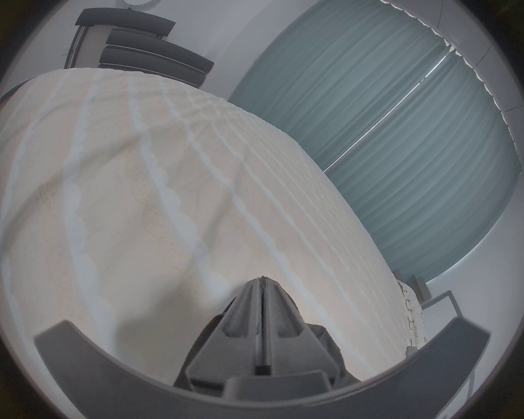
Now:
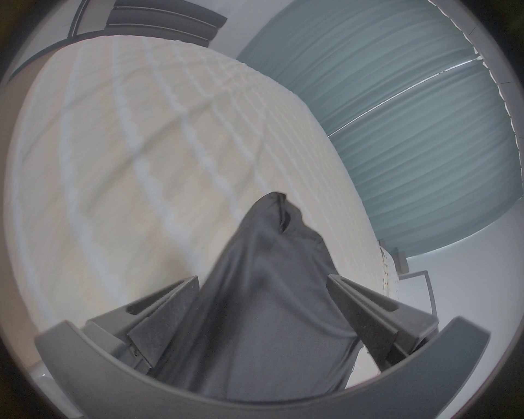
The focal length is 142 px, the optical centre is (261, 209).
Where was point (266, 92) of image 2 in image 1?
[248, 127]
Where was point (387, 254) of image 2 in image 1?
[406, 286]
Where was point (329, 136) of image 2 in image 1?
[325, 171]
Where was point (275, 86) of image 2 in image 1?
[261, 123]
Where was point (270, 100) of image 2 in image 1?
[254, 136]
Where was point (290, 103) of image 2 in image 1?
[279, 139]
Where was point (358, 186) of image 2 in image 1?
[363, 219]
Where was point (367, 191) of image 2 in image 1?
[374, 222]
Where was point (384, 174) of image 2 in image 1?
[388, 200]
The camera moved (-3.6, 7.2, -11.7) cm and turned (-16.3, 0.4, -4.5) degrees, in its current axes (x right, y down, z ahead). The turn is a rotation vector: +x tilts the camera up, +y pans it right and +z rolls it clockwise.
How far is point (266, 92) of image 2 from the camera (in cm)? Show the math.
Same point in image 1: (248, 127)
Lens distortion: too large to triangulate
Depth by eye: about 43.7 cm
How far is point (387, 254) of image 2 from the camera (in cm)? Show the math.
Same point in image 1: (406, 286)
Lens distortion: too large to triangulate
Depth by eye: about 103.6 cm
